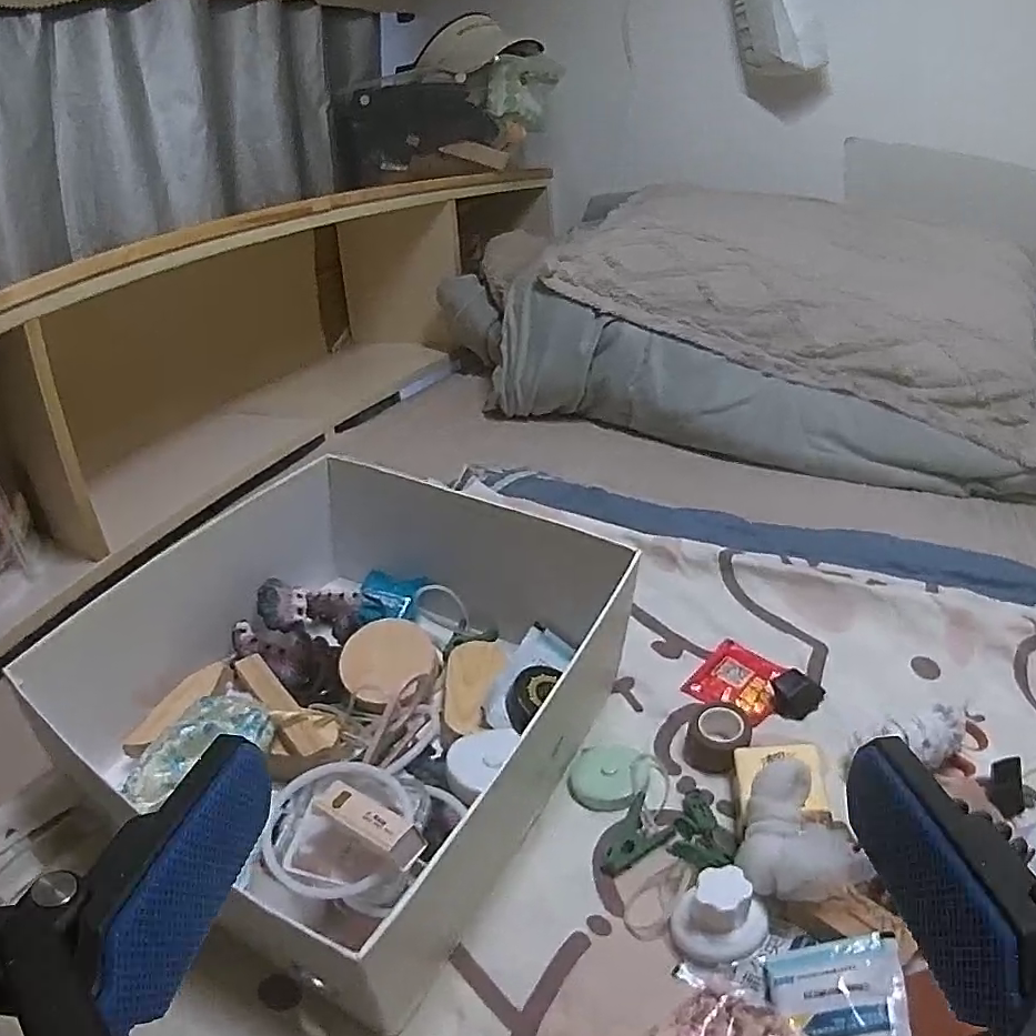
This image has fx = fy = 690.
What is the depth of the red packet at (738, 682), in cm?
50.4
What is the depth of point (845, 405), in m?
0.763
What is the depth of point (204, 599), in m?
0.422
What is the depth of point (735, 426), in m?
0.797
